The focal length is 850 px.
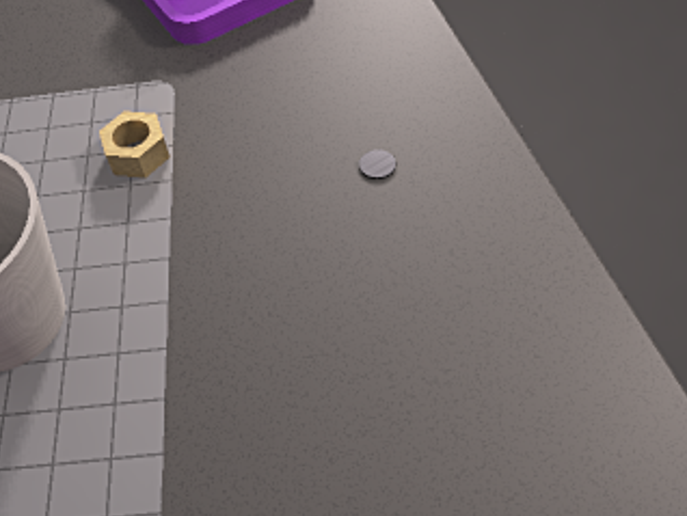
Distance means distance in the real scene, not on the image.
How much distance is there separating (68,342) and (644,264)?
1.004 m

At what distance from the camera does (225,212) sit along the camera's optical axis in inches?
17.04

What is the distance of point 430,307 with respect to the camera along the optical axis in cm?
39.4

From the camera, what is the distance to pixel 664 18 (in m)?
1.518

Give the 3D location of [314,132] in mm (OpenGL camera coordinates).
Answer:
(-16, 69, -461)

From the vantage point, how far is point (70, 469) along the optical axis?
1.170ft

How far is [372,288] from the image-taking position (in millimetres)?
402

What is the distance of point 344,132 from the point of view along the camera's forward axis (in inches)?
18.09

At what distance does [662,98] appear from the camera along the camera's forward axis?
140.9 cm

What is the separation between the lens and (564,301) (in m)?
0.392

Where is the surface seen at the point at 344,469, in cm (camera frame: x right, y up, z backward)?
(0.0, -8.7, -35.2)
